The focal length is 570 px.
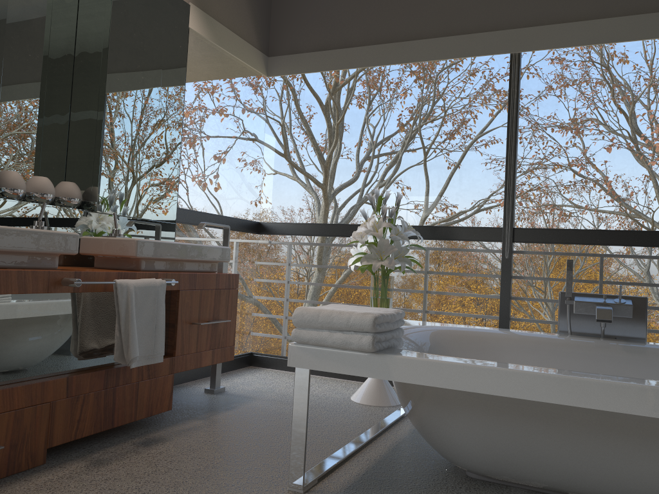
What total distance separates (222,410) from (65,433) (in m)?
0.93

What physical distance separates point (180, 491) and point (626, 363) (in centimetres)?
197

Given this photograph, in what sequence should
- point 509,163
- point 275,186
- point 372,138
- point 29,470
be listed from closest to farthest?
1. point 29,470
2. point 509,163
3. point 275,186
4. point 372,138

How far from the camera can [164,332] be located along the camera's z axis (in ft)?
8.24

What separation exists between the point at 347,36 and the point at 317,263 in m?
13.5

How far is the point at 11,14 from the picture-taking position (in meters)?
2.64

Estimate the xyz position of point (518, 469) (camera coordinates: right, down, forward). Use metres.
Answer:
(0.66, 0.80, 2.00)

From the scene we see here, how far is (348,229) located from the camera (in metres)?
4.01

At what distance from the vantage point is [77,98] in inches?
116

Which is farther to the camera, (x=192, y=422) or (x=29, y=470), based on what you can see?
(x=192, y=422)

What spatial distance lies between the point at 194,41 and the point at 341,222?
1033 cm

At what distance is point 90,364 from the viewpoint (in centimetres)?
232

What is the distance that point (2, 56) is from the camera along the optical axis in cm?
235

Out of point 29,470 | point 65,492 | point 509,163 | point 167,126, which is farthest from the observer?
point 509,163

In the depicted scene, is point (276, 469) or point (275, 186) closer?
point (276, 469)

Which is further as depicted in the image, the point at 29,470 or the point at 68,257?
the point at 68,257

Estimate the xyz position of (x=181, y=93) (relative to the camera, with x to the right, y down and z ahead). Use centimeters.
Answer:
(-89, -88, 341)

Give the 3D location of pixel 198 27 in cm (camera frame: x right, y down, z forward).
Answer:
(-81, -133, 354)

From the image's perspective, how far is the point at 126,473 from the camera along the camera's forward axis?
204 cm

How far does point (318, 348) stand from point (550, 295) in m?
33.2

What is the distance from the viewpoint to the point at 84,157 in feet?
9.48

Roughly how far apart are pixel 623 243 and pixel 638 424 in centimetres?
182

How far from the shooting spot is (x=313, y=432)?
2.66 meters
